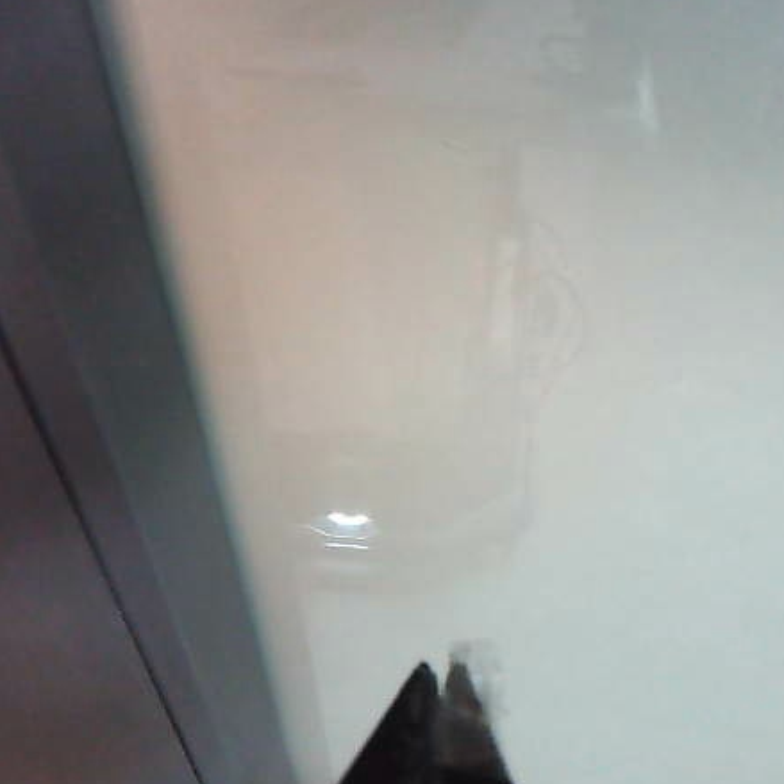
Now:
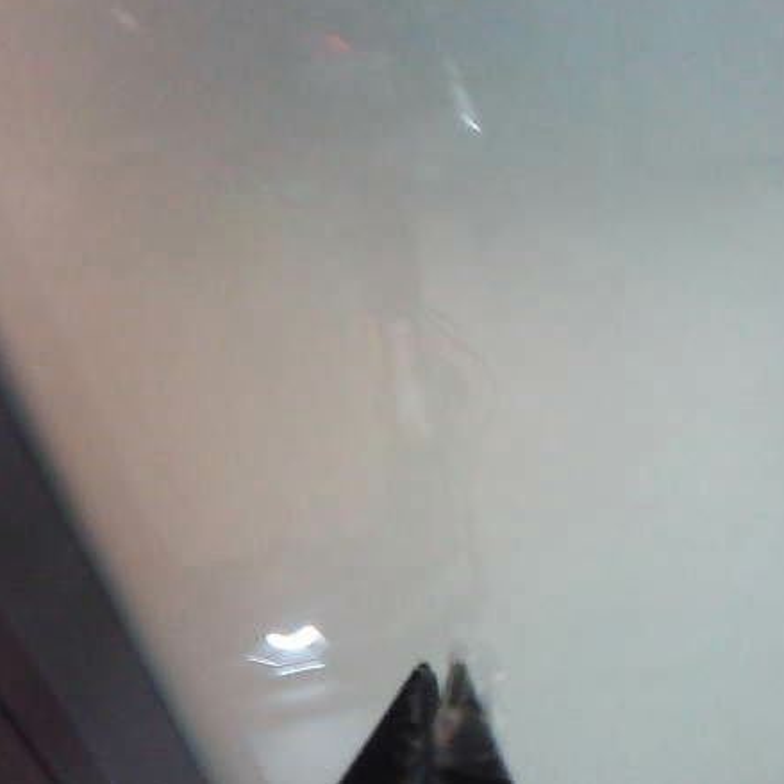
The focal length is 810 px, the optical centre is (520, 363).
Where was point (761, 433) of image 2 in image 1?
out of view
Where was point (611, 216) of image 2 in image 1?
out of view
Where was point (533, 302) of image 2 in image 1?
[698, 488]
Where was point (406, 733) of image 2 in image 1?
on the gripper
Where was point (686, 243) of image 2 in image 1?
out of view
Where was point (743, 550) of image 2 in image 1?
out of view
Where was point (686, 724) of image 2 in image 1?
out of view
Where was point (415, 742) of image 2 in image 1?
on the gripper
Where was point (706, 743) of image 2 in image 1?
out of view
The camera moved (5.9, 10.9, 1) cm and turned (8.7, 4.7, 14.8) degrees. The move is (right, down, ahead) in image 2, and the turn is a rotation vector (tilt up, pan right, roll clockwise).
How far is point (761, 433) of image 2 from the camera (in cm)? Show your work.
Match in image 1: out of view, so can't triangulate
Depth by eye ≈ 36.0 cm
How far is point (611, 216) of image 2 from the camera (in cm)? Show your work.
Match in image 1: out of view, so can't triangulate
Depth by eye ≈ 30.7 cm
